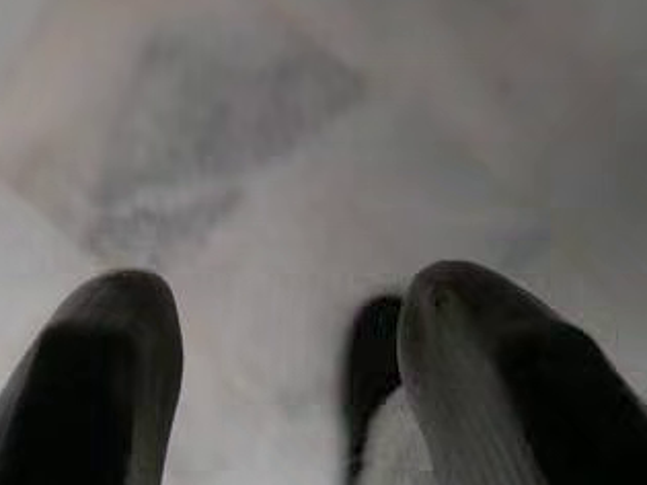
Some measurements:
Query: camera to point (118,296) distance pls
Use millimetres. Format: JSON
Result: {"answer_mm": 82}
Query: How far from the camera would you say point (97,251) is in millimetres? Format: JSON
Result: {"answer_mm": 678}
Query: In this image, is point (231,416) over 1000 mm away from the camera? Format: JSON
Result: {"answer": false}
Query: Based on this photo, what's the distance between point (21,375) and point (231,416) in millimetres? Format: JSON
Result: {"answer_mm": 610}
